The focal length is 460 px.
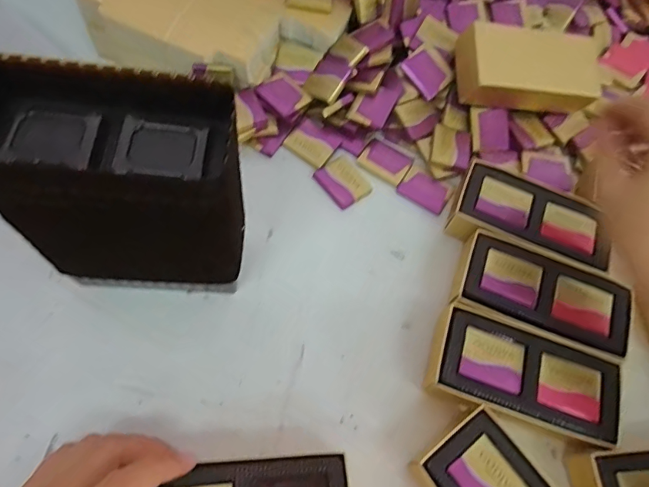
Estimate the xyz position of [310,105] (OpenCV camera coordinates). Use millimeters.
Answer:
(-12, -115, 388)

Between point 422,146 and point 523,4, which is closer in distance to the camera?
point 422,146

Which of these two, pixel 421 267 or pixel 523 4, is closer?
pixel 421 267

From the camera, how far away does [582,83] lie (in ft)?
1.177

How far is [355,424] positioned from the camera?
0.295 m

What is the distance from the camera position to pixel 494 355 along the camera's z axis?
0.293 m

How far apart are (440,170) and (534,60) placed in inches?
4.35

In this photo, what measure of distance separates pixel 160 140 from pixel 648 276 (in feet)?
0.878

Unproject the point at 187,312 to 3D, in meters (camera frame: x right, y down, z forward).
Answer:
(-0.095, 0.047, 0.320)

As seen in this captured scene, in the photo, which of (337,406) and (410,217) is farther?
(410,217)

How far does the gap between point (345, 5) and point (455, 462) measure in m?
0.362

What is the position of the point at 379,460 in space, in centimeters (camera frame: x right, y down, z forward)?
(3.4, 13.4, 28.7)

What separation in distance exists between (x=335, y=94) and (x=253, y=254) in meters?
0.143

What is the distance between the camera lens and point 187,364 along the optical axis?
11.97 inches

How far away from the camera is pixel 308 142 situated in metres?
0.383

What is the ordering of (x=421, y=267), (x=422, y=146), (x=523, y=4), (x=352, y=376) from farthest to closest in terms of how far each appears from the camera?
(x=523, y=4) → (x=422, y=146) → (x=421, y=267) → (x=352, y=376)

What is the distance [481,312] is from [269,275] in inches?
5.85

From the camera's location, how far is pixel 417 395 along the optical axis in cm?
30.6

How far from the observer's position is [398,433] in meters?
0.294

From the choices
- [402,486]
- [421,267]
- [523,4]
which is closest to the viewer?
[402,486]

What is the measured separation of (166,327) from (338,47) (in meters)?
0.270

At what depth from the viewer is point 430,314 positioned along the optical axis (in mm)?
333

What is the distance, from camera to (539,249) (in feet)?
1.093
